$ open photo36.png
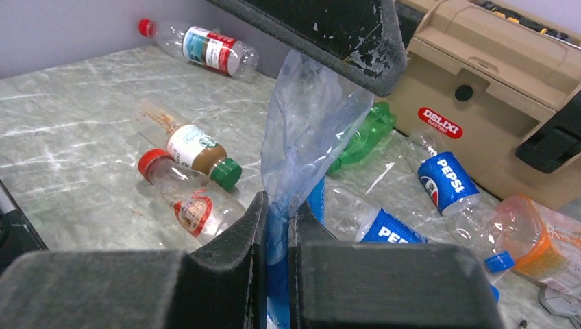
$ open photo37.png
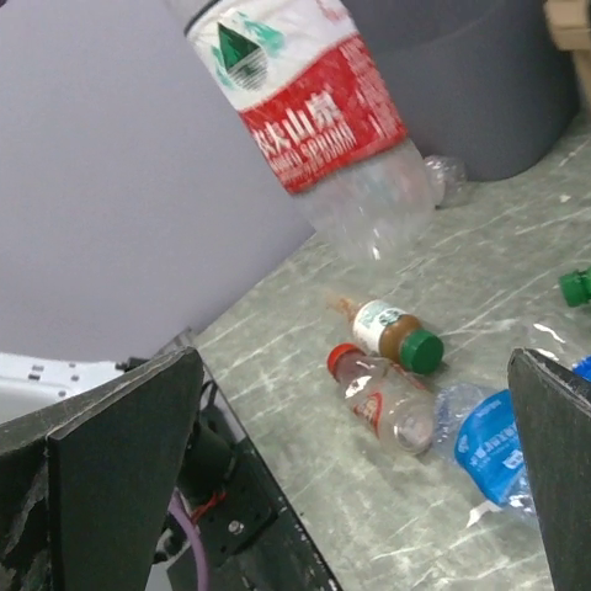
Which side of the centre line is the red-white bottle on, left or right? Right.
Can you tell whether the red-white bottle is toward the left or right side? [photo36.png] Left.
